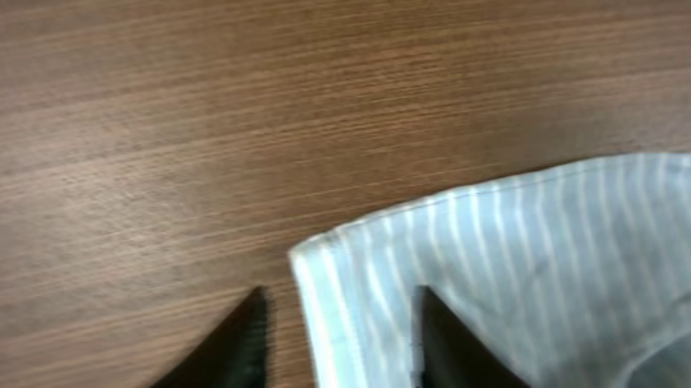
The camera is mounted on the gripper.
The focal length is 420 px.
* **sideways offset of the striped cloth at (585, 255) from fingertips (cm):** right: 10.9
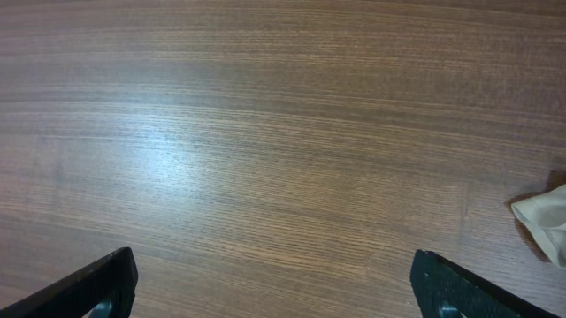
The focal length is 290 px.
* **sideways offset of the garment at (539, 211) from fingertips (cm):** right: 21.3
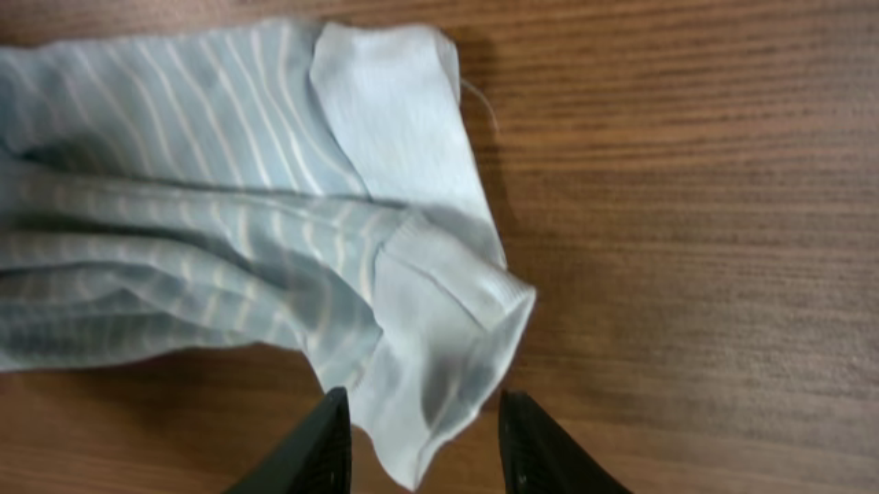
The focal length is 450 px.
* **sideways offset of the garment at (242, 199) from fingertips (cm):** left: 5.5
